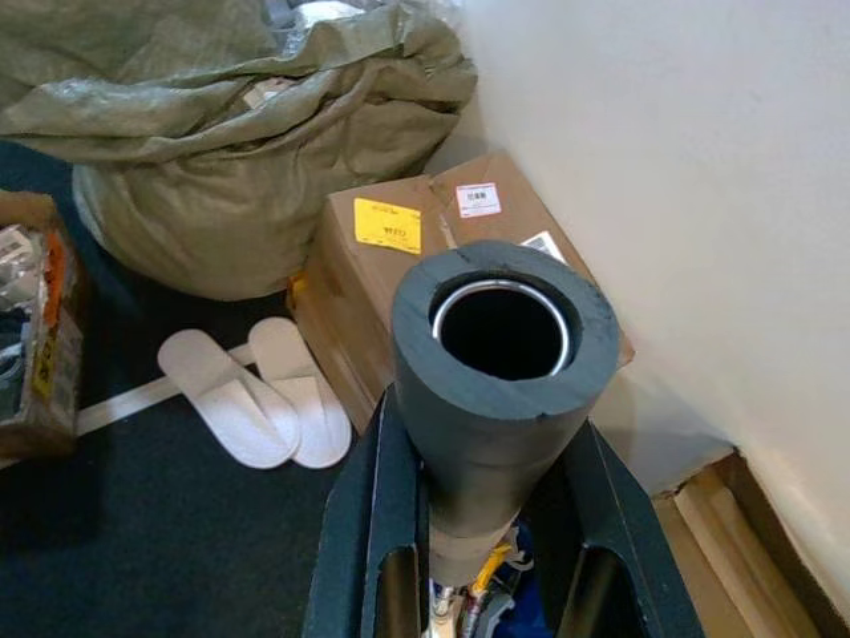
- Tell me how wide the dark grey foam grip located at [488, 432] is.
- 2.9 cm
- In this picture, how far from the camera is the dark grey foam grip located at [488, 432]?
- 6.3 cm
